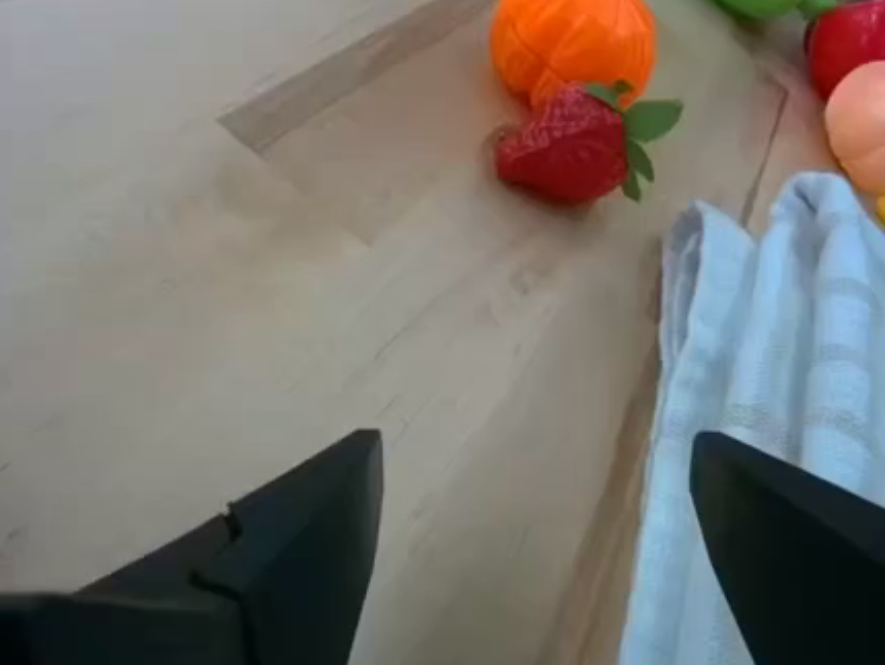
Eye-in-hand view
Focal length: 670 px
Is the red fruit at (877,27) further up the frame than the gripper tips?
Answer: Yes.
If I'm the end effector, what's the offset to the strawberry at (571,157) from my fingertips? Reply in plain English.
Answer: In the end effector's own frame, reaching the strawberry at (571,157) takes a move of 14 millimeters right, 41 millimeters up and 85 millimeters forward.
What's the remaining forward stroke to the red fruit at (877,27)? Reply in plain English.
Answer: Along the gripper's pointing direction, the red fruit at (877,27) lies ahead of the fingertips by 263 millimeters.
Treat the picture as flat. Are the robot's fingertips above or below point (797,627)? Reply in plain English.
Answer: In the picture, the robot's fingertips are above point (797,627).
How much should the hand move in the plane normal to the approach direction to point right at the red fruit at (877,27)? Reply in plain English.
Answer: Aligning the claw with the red fruit at (877,27) in the end effector's frame takes 186 millimeters right and 90 millimeters up.
